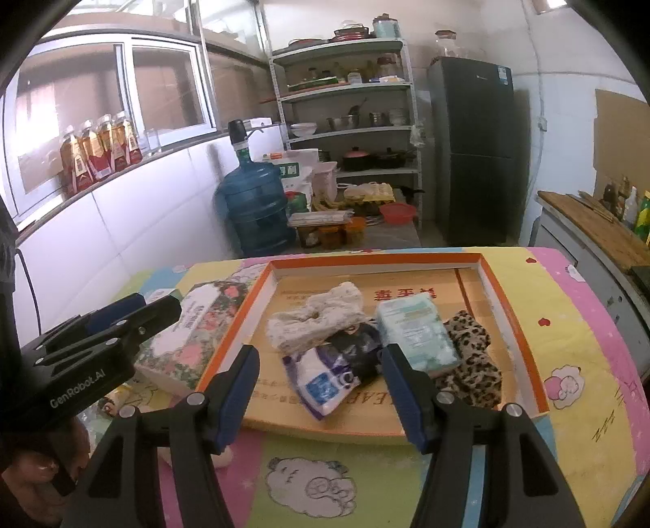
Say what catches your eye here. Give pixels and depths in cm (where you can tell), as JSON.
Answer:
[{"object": "white lace scrunchie", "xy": [317, 320]}, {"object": "leopard-print cloth", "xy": [471, 358], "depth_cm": 17.2}, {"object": "blue-white packet", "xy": [320, 385], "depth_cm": 18.2}, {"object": "dark scrunchie", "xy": [358, 349], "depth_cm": 20.5}, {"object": "orange-rimmed shallow box", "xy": [516, 325], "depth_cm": 18.6}, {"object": "light-blue tissue pack", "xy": [414, 332], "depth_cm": 18.7}]

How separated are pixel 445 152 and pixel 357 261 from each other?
5.493 feet

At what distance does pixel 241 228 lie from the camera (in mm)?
1004

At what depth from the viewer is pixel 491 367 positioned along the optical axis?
0.527ft

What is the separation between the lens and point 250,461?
0.534 feet

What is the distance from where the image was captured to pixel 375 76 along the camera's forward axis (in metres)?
1.432

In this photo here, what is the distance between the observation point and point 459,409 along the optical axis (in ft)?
0.214

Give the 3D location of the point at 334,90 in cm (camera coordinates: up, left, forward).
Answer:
(138.6, -9.2, 138.9)

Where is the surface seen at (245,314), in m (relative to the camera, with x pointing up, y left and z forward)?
(-0.035, 0.089, 0.280)

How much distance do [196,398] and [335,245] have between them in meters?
0.947

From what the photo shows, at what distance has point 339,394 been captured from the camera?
18.1cm

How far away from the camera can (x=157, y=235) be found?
0.628 m

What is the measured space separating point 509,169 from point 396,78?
1.051m

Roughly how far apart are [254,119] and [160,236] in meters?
1.033

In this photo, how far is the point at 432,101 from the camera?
1443mm

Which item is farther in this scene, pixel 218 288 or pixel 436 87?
pixel 436 87

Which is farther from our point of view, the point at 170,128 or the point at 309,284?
the point at 170,128

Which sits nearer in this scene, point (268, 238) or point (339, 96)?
point (268, 238)
